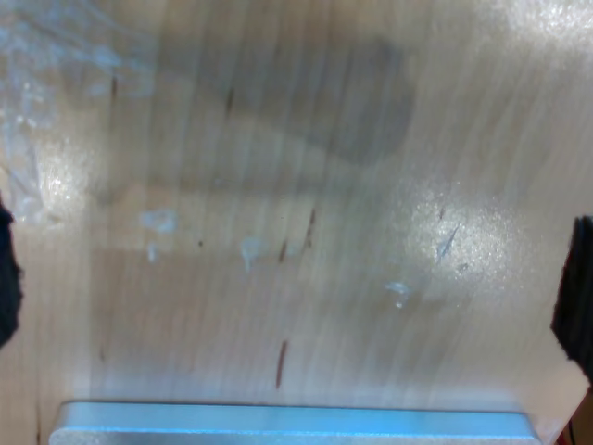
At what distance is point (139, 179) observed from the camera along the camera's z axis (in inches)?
4.69

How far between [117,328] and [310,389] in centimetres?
5.6

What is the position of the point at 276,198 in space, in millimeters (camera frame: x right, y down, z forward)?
(-6, -5, 124)

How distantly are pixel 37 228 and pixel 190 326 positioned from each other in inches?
1.69

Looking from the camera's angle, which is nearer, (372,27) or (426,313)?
(372,27)

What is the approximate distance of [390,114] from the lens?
116 millimetres

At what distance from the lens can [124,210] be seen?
0.122m

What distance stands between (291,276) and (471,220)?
0.045 meters

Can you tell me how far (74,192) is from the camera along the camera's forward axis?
0.119 metres

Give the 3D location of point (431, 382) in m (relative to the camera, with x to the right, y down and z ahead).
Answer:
(0.037, 0.046, 0.162)

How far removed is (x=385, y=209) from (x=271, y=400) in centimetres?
6.8

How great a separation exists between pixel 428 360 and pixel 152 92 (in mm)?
101

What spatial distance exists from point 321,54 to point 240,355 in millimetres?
81

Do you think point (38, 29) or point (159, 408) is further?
point (159, 408)

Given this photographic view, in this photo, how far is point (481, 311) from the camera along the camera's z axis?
0.486 ft

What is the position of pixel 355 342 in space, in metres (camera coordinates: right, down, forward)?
(0.014, 0.032, 0.150)

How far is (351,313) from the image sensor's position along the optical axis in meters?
0.145

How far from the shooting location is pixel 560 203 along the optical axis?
13.2 centimetres

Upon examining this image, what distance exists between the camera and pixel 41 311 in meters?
0.135

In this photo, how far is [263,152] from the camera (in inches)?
4.65
